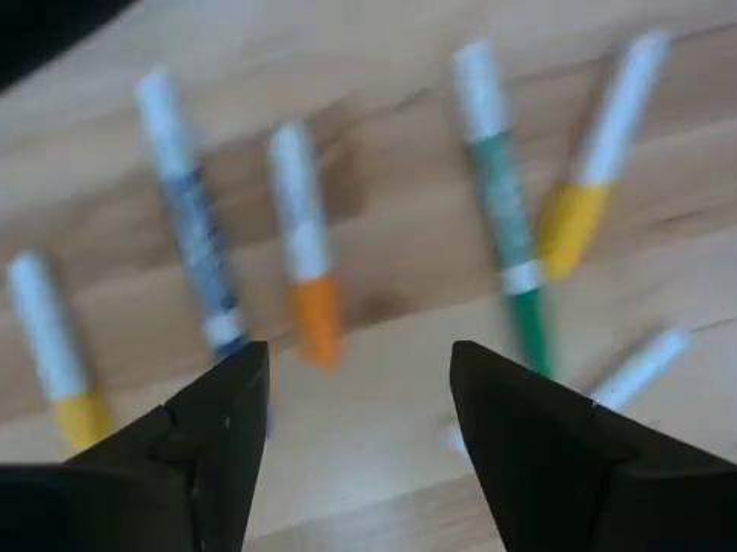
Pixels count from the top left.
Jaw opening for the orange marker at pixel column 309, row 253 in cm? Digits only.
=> 1.5
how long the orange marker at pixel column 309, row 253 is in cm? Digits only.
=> 8.9
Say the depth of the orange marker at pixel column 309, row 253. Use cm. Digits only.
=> 16.9
